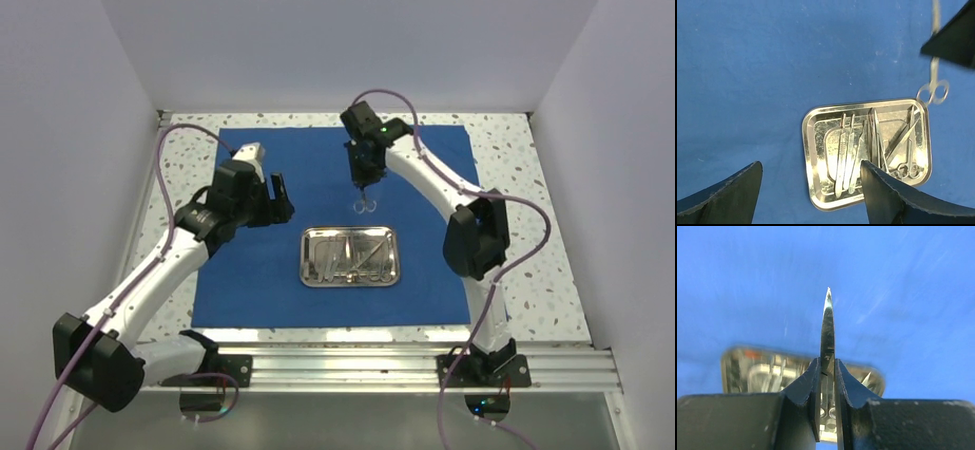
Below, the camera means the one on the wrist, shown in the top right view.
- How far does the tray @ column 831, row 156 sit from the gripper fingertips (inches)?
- 7.6in
